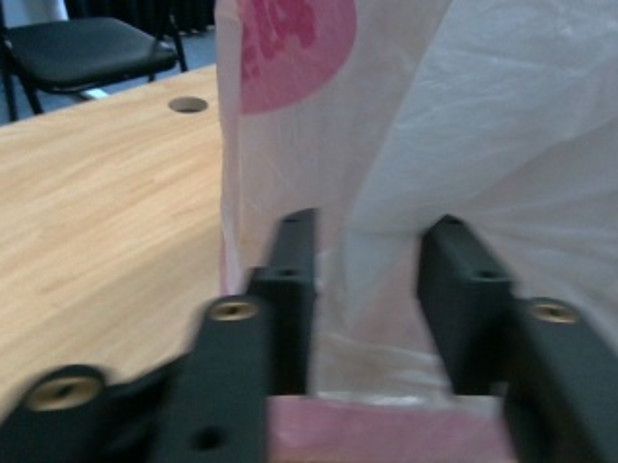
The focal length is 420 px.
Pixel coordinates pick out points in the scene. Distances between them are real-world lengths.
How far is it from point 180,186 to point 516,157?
1.204 ft

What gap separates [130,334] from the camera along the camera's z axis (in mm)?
286

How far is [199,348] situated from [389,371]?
79 millimetres

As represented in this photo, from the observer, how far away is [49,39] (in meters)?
1.10

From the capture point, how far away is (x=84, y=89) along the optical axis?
3.303 feet

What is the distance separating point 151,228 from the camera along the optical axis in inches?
14.43

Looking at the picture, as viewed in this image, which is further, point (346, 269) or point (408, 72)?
point (346, 269)

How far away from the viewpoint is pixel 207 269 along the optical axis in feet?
1.10

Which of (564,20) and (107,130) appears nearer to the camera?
(564,20)

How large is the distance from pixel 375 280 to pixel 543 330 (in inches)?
1.99

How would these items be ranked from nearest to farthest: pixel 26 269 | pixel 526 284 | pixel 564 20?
1. pixel 564 20
2. pixel 526 284
3. pixel 26 269

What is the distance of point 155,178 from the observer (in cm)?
42.2

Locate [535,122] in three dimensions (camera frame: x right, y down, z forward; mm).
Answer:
(51, -25, 91)

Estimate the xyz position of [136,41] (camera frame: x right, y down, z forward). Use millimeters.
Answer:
(-471, -520, 1157)

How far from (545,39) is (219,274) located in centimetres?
28.6

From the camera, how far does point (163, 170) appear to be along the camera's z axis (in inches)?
17.02

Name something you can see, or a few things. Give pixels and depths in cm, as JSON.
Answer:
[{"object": "bag", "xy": [547, 145], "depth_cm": 9.3}]

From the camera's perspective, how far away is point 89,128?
482mm
